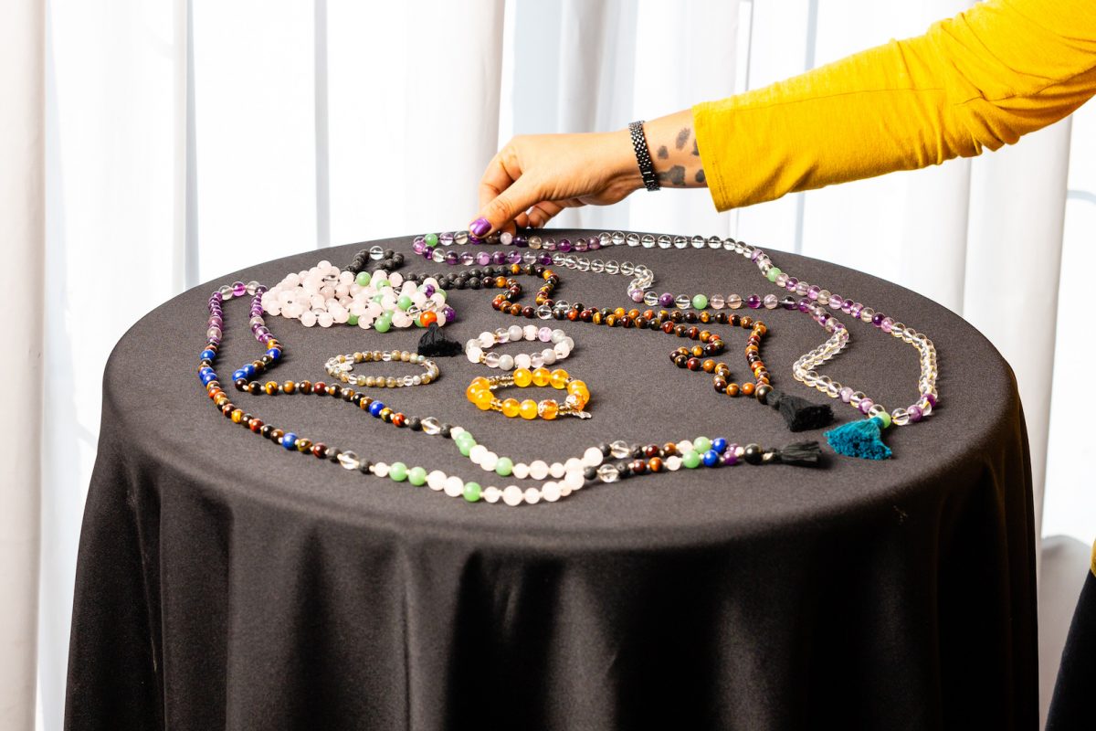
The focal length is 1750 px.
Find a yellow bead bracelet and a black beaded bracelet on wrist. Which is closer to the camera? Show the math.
Yellow bead bracelet: pixel (531, 406), depth ≈ 108.3 cm
Black beaded bracelet on wrist: pixel (643, 155), depth ≈ 134.4 cm
Depths: 108.3 < 134.4
Answer: yellow bead bracelet
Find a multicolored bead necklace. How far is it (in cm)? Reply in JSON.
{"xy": [435, 427], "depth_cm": 105.8}
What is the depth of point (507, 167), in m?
1.410
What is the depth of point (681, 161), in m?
1.333
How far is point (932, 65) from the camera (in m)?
1.285
